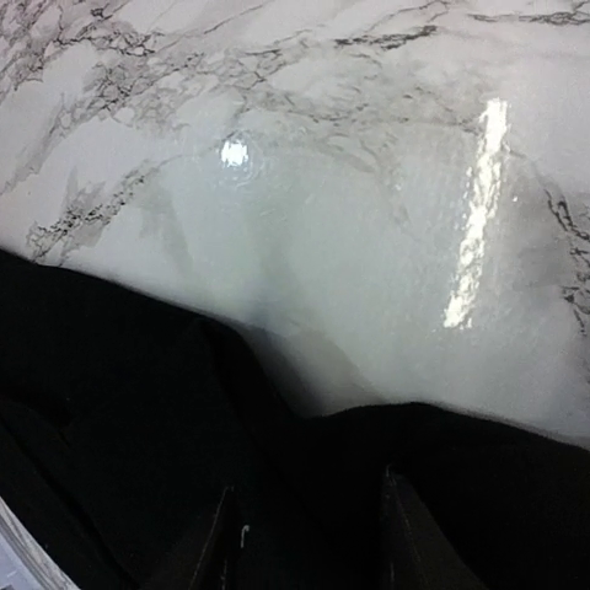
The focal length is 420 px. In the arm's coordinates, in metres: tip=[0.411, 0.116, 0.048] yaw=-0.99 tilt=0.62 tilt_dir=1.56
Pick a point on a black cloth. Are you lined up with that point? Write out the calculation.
Black cloth: at (110, 406)
Going straight down, the gripper lands at: (352, 450)
Error right in the picture ≈ -0.126 m
Error up in the picture ≈ -0.014 m (as if seen from straight overhead; perspective puts the point's pixel above the landing spot)
Picture right, in the arm's axes = (cos(yaw), sin(yaw)) = (cos(-0.99), sin(-0.99)) = (0.549, -0.836)
Picture up, in the arm's axes = (-sin(yaw), cos(yaw)) = (0.836, 0.549)
Move = error right · picture right + error up · picture up = -0.126 · (0.549, -0.836) + (-0.014) · (0.836, 0.549) = (-0.081, 0.098) m
Goal = tip + move = (0.411, 0.116) + (-0.081, 0.098) = (0.330, 0.214) m
Distance to move = √((-0.081)² + 0.098²) = 0.127 m
Lined up (within 0.02 m)? 0.127 ≥ 0.02, so no
